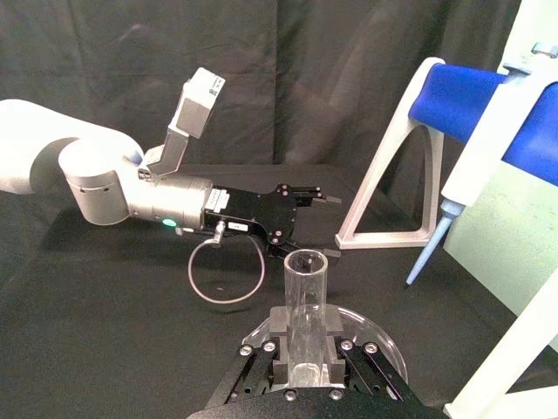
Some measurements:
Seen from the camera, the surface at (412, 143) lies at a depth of 872 millimetres.
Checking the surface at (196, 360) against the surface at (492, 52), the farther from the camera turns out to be the surface at (492, 52).
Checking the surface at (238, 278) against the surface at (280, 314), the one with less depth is the surface at (280, 314).
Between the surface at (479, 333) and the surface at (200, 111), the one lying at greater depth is the surface at (479, 333).
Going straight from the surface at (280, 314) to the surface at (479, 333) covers 359 millimetres.
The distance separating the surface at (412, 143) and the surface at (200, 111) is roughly 733 millimetres.
